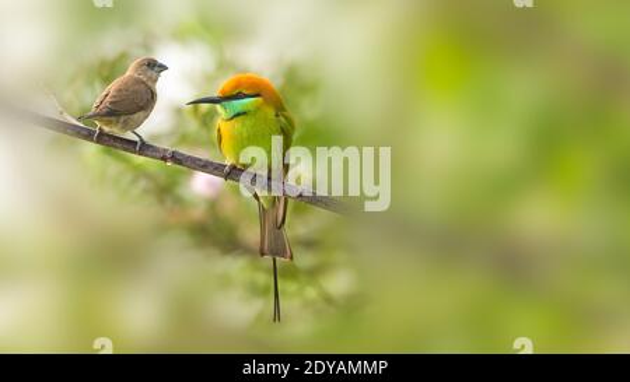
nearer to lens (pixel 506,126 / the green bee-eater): pixel 506,126
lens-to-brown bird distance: 102 cm
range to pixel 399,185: 81 cm
